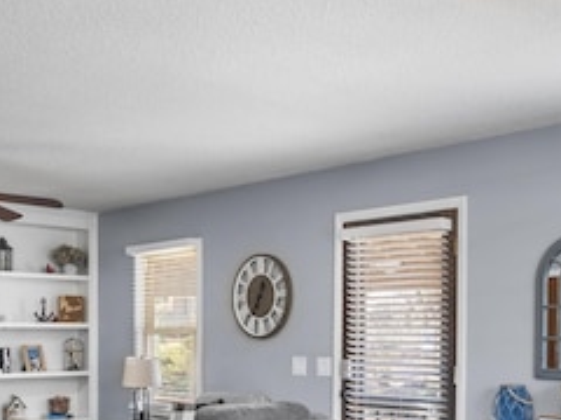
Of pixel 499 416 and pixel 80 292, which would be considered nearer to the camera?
pixel 499 416

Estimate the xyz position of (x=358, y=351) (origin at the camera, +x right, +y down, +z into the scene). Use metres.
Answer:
(0.53, 0.96, 5.65)

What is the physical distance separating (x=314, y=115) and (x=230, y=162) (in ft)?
4.56

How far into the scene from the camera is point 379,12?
3118 millimetres

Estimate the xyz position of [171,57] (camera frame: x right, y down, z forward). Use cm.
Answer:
(-44, -62, 370)

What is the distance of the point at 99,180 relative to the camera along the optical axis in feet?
21.8

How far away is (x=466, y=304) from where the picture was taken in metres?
4.92

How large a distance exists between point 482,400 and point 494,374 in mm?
174

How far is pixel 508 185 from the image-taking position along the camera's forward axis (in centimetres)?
480

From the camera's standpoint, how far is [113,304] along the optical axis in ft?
26.5

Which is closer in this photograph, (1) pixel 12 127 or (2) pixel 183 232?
(1) pixel 12 127

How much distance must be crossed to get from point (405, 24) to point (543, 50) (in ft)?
2.05

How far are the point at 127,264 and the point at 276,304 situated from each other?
2.19 metres

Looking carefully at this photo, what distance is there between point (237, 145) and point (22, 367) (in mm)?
3821

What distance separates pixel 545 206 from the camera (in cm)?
460

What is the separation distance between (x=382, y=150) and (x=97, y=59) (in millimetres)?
2136

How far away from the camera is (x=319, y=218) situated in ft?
19.7

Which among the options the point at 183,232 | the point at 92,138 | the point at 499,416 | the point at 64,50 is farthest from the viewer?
the point at 183,232

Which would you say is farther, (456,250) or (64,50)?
(456,250)

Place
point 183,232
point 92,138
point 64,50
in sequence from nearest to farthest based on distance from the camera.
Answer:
point 64,50
point 92,138
point 183,232

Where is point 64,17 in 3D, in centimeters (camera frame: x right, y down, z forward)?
(-77, -69, 330)

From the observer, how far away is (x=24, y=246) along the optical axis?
818cm

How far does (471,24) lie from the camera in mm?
3192
